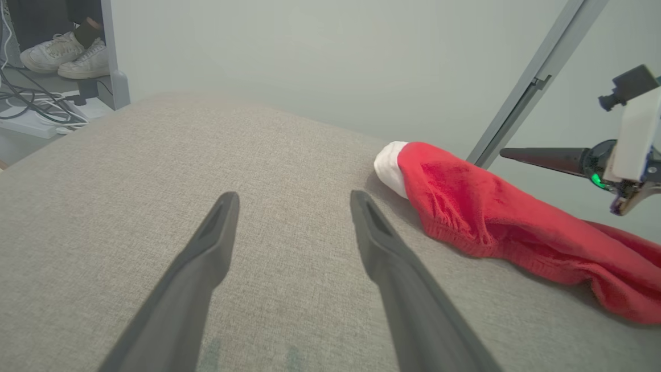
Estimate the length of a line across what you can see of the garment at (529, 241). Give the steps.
True span ≈ 6.0 cm
Opposite edges: (519, 266), (546, 203)
Apparent span = √((546 − 519)² + (266 − 203)²) = 69 px
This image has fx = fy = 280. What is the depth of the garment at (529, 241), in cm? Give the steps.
Depth = focal length × true span ÷ apparent span = 280 × 6.0 ÷ 69 = 24.3 cm
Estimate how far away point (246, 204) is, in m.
0.24
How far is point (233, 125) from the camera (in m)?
0.37
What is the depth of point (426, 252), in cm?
24.2
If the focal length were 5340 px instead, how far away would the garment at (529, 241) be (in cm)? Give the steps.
Depth = focal length × true span ÷ apparent span = 5340 × 6.0 ÷ 69 = 464.3 cm
